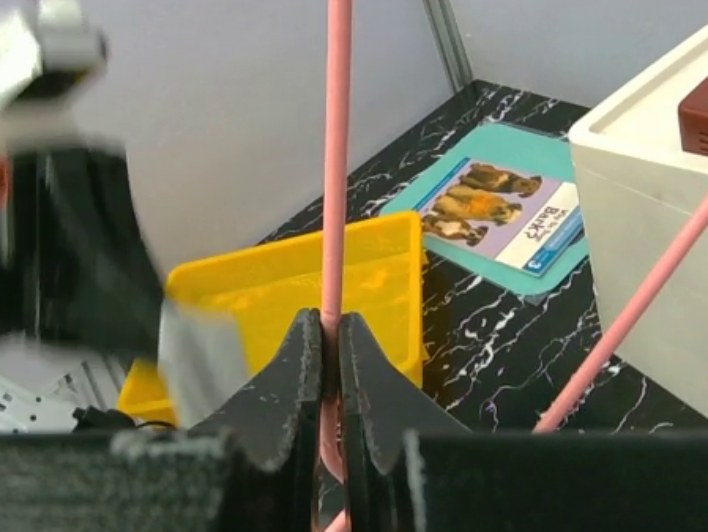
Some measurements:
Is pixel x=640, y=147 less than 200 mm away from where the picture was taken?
No

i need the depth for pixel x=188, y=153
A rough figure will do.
Estimated at 866 mm.

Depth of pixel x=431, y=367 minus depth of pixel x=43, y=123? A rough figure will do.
393 mm behind.

